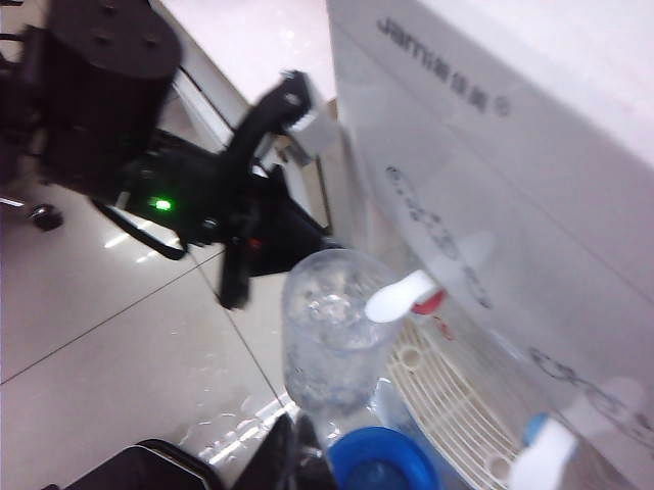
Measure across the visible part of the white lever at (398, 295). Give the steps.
Actual size ≈ 1.8 cm
Opposite edges: (391, 284), (409, 310)
Size in pixels = sqrt((409 - 391)^2 + (310 - 284)^2) = 32 px
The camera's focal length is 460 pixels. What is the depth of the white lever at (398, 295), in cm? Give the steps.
Distance from the camera = focal length * actual size / size in pixels = 460 * 1.8 / 32 = 25.9 cm
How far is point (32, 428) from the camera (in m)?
1.051
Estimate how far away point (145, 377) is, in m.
1.085
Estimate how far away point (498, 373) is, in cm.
38.3
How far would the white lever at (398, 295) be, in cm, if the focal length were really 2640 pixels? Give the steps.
Distance from the camera = focal length * actual size / size in pixels = 2640 * 1.8 / 32 = 148.5 cm
